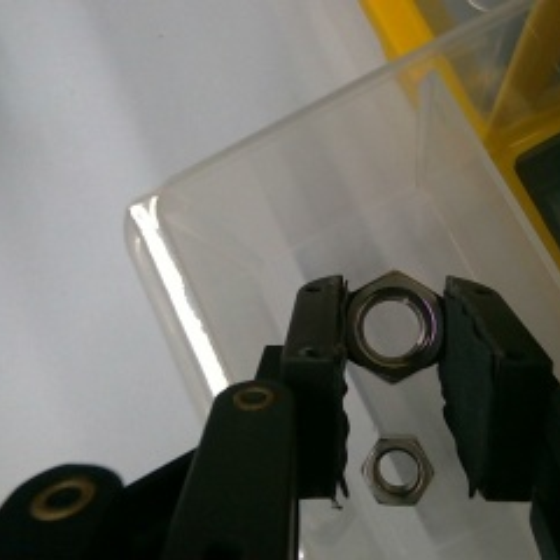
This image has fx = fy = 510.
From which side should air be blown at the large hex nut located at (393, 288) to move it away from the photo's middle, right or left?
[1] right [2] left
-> [2]
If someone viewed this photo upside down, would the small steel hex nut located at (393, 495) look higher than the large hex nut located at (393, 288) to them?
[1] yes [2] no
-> [1]
